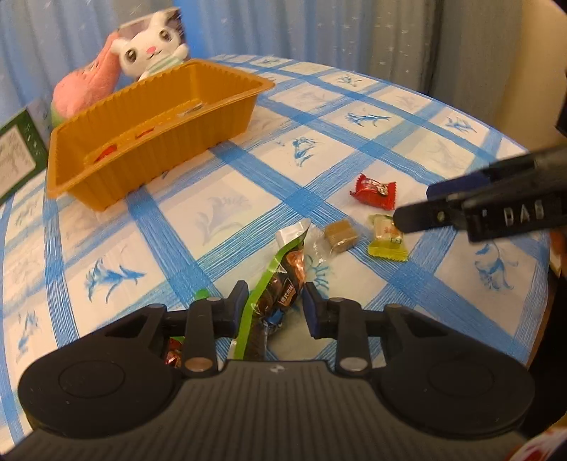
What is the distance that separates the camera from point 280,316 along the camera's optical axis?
138mm

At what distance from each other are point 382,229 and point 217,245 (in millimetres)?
128

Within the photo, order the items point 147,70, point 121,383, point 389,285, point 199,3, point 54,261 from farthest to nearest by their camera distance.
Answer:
1. point 199,3
2. point 147,70
3. point 54,261
4. point 389,285
5. point 121,383

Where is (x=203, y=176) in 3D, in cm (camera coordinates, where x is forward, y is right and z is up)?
(27.0, -7.7, 5.1)

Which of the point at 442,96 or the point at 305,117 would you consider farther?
the point at 442,96

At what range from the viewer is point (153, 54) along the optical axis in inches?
14.79

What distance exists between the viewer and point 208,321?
0.081m

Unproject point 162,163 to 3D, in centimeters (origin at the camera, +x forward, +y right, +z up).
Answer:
(26.8, -12.5, 6.7)

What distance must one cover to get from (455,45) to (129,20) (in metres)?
1.259

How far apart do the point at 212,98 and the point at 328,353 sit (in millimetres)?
378

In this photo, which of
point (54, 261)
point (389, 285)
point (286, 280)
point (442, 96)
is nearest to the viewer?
point (286, 280)

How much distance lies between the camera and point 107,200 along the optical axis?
24.3 cm

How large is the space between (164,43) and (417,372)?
0.552m

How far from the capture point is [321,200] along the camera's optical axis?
23.1 centimetres

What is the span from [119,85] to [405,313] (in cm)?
65.5

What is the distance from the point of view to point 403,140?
11.35 inches

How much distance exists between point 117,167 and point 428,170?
321mm

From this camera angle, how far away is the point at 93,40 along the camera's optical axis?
493 mm

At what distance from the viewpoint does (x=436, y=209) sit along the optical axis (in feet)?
0.455

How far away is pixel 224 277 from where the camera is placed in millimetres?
188

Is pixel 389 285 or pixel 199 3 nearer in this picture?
pixel 389 285

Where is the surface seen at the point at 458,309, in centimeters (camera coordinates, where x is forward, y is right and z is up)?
(14.9, 12.9, -6.0)
